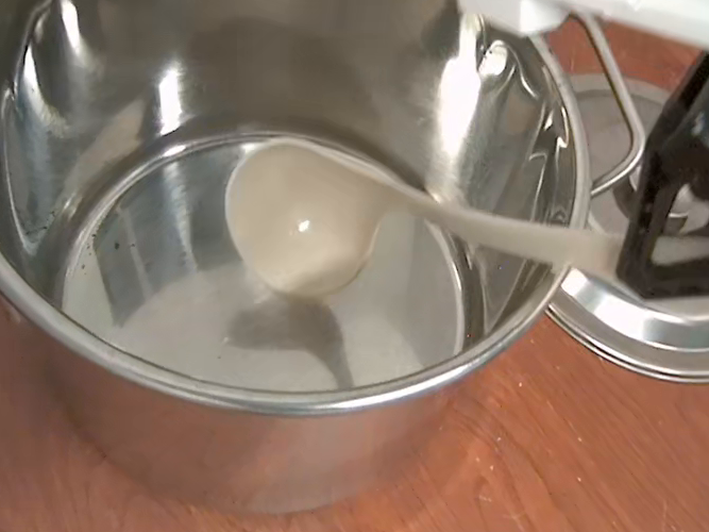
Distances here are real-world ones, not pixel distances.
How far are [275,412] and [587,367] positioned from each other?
0.28 meters

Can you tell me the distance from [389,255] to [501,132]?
0.11 m

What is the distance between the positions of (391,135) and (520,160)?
10.5 cm

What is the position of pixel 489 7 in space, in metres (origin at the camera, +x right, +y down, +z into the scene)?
(0.042, -0.073, 0.211)

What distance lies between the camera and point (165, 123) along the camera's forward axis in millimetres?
439

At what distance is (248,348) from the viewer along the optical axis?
1.381ft

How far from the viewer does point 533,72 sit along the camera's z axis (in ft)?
1.19

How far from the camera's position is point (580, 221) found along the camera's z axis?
0.29 metres

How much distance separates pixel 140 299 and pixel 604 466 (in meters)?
0.29

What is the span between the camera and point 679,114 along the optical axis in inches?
6.94

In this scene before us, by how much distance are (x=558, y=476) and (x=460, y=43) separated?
0.799 ft

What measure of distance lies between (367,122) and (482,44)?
0.10 m

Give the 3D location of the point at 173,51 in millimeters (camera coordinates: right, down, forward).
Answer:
(-98, -113, 415)

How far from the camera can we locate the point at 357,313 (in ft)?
1.45

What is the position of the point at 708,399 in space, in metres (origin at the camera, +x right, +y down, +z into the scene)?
(0.240, 0.084, 0.457)

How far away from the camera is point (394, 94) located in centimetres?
44.1

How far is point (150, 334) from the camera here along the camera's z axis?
1.365ft

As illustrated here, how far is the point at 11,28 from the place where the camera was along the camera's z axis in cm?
32.3
